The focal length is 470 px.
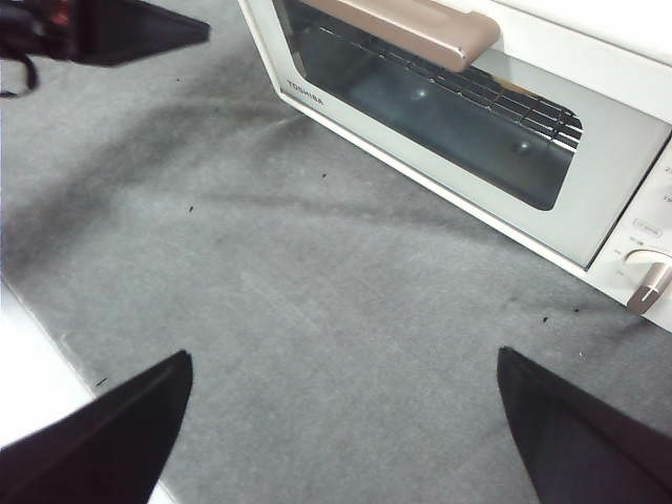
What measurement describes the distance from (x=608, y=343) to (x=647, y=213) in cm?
12.5

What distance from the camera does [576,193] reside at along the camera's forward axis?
0.854ft

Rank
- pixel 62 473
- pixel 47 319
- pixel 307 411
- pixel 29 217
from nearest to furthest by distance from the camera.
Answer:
1. pixel 62 473
2. pixel 307 411
3. pixel 47 319
4. pixel 29 217

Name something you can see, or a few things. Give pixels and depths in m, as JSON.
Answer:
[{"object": "oven", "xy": [620, 158], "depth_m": 0.220}]

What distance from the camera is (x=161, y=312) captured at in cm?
38.9

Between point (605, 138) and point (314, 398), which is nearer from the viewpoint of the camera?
point (605, 138)

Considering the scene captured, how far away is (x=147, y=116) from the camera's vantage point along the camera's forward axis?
19.72 inches

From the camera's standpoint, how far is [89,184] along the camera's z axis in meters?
0.47

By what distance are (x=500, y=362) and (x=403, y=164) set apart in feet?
0.94

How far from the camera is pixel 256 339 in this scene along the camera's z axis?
36.4cm

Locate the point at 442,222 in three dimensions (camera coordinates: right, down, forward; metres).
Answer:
(0.080, -0.023, 0.384)

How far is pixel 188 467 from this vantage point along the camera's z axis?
329 millimetres

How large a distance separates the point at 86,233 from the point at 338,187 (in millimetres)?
237

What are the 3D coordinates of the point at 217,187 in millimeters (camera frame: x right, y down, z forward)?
(-118, -59, 440)

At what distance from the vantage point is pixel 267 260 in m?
0.40

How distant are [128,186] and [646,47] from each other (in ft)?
1.41

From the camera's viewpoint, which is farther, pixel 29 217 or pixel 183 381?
pixel 29 217

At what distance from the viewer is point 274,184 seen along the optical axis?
43.1 centimetres
